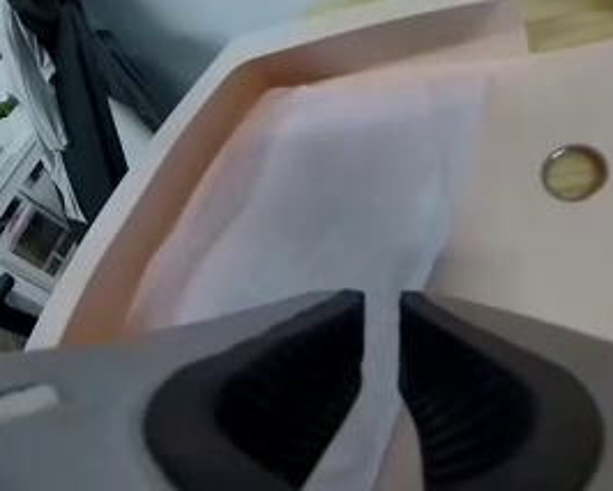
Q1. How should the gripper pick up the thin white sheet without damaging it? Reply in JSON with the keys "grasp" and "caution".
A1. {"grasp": "pinch a loose edge gently between the two fingers", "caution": "lift slowly, since the thin sheet could crease or tear"}

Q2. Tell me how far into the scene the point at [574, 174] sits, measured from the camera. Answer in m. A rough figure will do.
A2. 0.12

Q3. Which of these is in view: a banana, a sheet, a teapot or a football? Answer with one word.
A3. Sheet

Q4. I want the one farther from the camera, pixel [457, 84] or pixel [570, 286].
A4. pixel [457, 84]

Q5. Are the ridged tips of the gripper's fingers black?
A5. Yes, the ridged fingertips are black.

